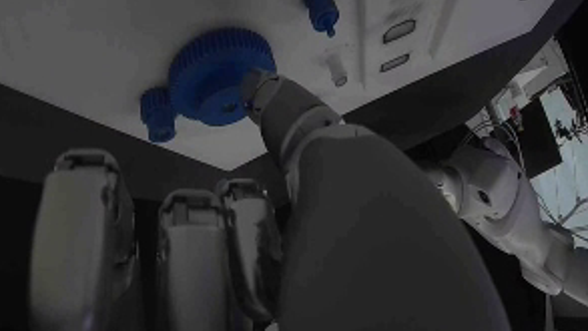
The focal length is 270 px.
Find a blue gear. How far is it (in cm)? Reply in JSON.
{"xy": [207, 75], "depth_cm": 13.0}
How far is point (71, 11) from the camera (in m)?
0.08
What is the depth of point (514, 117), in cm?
121.6
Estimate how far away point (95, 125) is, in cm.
14.1
